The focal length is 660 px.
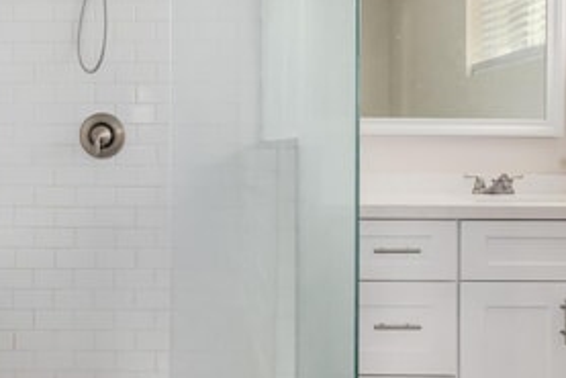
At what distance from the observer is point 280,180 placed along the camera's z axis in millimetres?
1333

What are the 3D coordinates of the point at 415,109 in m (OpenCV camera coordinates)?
(0.48, -0.30, 2.55)

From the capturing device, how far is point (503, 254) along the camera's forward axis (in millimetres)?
2081

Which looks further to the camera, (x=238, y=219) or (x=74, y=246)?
(x=74, y=246)

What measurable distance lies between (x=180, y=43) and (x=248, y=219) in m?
0.38

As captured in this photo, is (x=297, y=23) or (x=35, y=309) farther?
(x=35, y=309)

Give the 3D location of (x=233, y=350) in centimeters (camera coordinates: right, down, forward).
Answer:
(-10, 32, 134)

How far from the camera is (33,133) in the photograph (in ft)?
8.16

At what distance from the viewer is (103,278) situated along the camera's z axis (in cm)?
257

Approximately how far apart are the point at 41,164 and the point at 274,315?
152 centimetres

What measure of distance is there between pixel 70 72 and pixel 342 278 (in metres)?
1.73

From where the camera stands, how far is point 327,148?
3.98 feet

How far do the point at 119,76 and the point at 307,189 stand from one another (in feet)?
4.82

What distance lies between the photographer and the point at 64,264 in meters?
2.54

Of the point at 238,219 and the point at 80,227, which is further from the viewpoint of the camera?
the point at 80,227

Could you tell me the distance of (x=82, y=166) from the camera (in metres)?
2.53

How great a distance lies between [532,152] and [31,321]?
2.03m

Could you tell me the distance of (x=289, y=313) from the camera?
1374mm

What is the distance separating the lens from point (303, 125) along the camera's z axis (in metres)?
1.32

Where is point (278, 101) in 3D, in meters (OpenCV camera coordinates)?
(-0.01, -0.18, 1.32)

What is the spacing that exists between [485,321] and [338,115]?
1.15m
